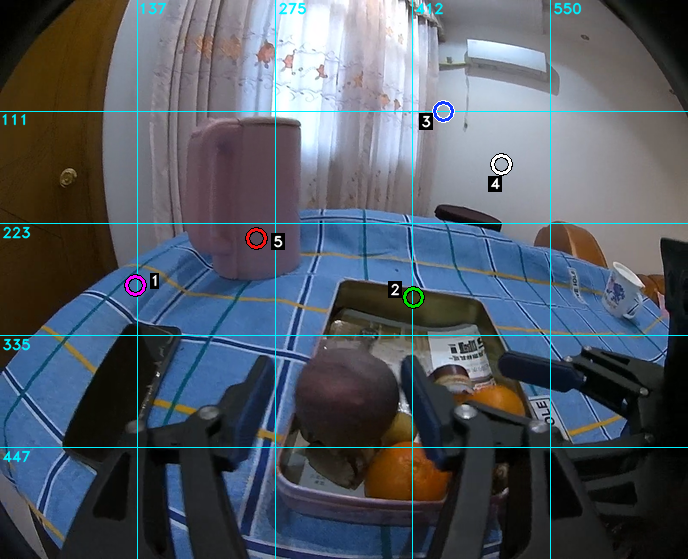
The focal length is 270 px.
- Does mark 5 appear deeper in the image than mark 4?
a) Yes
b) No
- b) No
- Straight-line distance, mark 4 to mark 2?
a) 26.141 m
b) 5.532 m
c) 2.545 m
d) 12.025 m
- c) 2.545 m
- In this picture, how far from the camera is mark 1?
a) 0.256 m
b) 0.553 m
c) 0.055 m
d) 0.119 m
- a) 0.256 m
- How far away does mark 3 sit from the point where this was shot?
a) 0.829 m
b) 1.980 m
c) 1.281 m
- b) 1.980 m
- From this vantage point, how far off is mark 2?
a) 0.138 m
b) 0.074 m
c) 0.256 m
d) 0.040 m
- c) 0.256 m
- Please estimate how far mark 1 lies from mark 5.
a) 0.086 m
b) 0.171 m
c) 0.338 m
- b) 0.171 m
